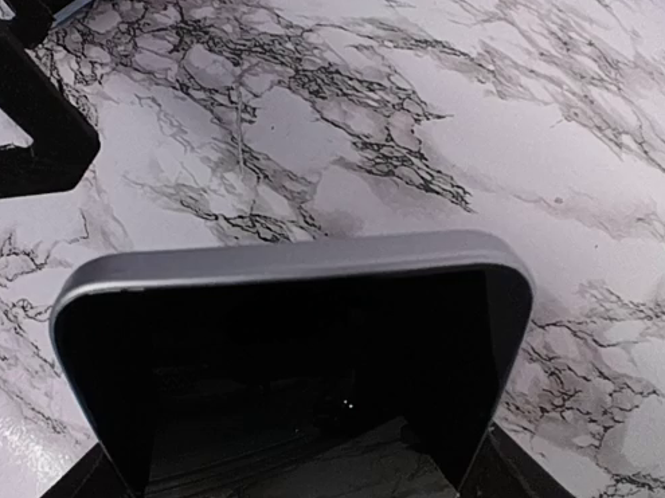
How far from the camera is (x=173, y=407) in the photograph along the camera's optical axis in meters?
0.07

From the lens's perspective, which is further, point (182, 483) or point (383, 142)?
point (383, 142)

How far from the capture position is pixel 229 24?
10.16 inches

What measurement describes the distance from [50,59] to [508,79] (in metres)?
0.29

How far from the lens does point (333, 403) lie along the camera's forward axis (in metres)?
0.07

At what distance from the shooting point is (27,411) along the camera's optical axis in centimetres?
17.6

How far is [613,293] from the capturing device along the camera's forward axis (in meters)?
0.22

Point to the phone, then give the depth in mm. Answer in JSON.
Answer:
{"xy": [296, 368], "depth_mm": 66}

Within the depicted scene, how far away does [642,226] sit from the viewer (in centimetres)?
23.8

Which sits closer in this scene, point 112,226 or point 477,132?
point 112,226

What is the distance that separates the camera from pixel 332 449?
0.254 ft

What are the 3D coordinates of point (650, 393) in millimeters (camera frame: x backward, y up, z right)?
(-205, -81, 175)

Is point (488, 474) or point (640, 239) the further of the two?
point (640, 239)

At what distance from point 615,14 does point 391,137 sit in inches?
10.11

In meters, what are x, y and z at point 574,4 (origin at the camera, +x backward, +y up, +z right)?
(-0.300, 0.189, 0.197)

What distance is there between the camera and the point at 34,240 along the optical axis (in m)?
0.20

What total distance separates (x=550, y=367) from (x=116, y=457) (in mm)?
198
